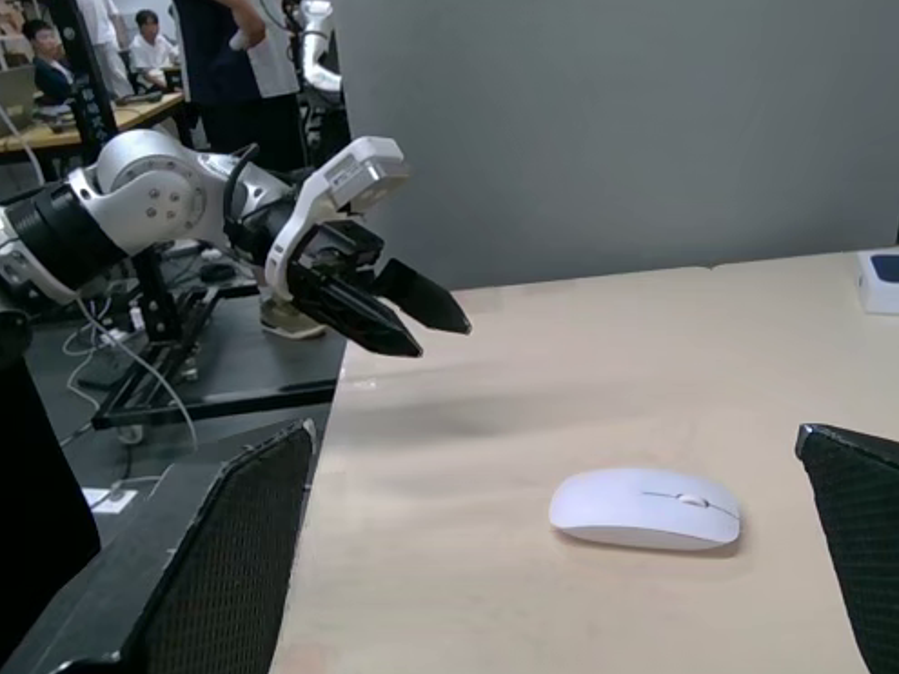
The mouse at (632, 507) lies at roughly 408 mm from the camera.
The true length of the mouse at (632, 507), not its pixel size, is 105 mm.
